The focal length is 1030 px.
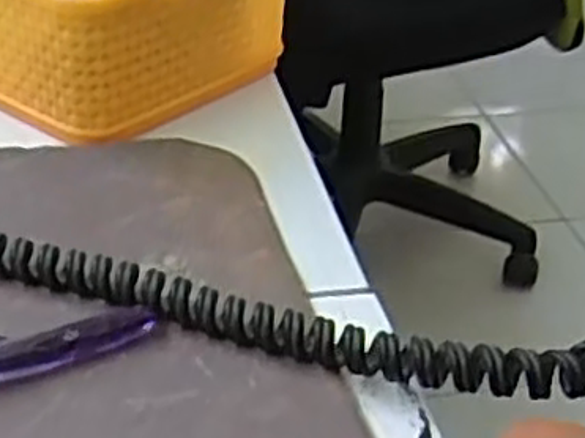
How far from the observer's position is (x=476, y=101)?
7.772ft

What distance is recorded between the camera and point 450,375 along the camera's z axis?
293 millimetres

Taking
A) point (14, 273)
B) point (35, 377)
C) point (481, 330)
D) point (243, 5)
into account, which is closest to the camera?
point (35, 377)

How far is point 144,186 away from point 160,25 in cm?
7.0

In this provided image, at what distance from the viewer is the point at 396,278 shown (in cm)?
169.6

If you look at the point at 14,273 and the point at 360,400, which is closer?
the point at 360,400

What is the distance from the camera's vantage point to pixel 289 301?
338 millimetres

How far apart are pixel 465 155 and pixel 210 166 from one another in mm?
1592

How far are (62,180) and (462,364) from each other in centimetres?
17.4

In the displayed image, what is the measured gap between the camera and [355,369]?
0.975 feet

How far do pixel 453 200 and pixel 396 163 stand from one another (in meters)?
0.185

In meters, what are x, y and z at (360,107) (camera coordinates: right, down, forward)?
(0.115, -0.190, 1.774)

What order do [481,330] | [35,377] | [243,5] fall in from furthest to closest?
[481,330] → [243,5] → [35,377]

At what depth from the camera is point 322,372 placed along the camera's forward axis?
0.985ft

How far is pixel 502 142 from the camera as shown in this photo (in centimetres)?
231.5

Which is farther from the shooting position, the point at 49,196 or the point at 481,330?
the point at 481,330

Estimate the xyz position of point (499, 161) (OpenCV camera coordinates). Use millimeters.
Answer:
(458, -128, 2334)

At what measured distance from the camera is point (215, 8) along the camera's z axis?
1.417ft

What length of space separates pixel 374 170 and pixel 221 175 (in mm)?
1453

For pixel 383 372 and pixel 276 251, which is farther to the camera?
pixel 276 251

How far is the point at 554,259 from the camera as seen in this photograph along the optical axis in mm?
1733

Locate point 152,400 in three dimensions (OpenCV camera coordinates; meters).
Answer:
(-0.039, 0.051, 0.287)

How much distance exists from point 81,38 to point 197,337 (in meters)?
0.138
